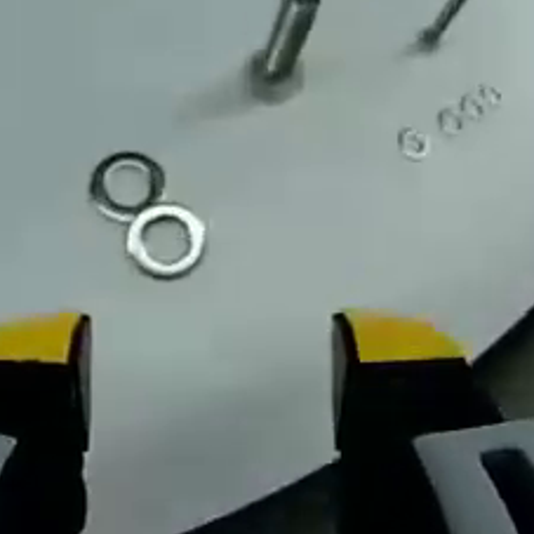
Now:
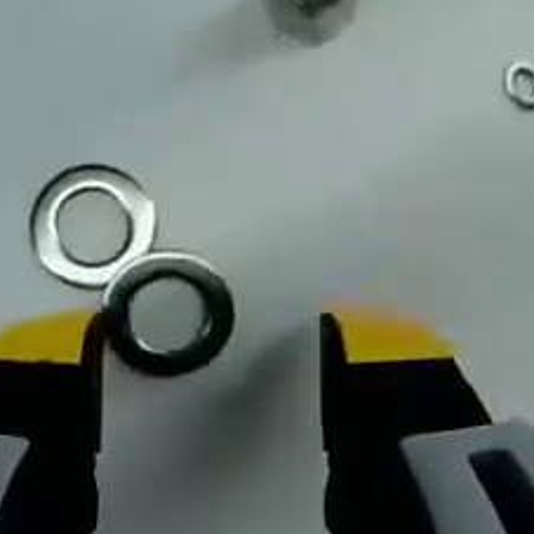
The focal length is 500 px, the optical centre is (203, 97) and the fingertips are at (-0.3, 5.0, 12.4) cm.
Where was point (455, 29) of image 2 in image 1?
[368, 104]
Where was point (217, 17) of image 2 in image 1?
[211, 85]
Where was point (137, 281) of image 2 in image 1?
[150, 220]
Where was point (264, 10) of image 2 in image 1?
[244, 81]
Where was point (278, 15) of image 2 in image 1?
[252, 84]
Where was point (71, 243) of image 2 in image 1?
[114, 194]
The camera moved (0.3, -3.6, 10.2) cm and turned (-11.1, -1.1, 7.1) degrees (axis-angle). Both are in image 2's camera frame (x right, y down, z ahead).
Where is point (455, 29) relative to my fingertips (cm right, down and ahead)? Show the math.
Match in image 1: (368, 104)
Lens distortion: too large to triangulate
Depth ≈ 17.0 cm
Right of the camera ≈ 9.5 cm
Down from the camera ≈ -2.6 cm
From the fingertips = (right, down, depth) - fingertips = (9.5, -2.6, 17.0) - (-0.3, 5.0, 12.4) = (9.8, -7.6, 4.6) cm
Between the fingers? no
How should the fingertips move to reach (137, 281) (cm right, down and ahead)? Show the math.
Match in image 1: (150, 220)
Lens distortion: small
Corrected for the turn = (150, 220) rotated by (11.1, 1.1, -7.1) degrees = (170, 126)
Disparity in y = 126 - 281 = -155 px
Pixels from centre = 126 - 97 = 29 px
Depth = (focal length × move down - pixels from centre × move ahead) / disparity = (500 × (-3.6) - 29 × 10.2) / (-155) = (-1800 - 295.8) / (-155) = -2095.8 / (-155) = 13.5 cm
Right of the camera ≈ -1.9 cm
Down from the camera ≈ 5.2 cm
From the fingertips = (right, down, depth) - fingertips = (-1.9, 5.2, 13.5) - (-0.3, 5.0, 12.4) = (-1.6, 0.2, 1.1) cm
Between the fingers? maybe
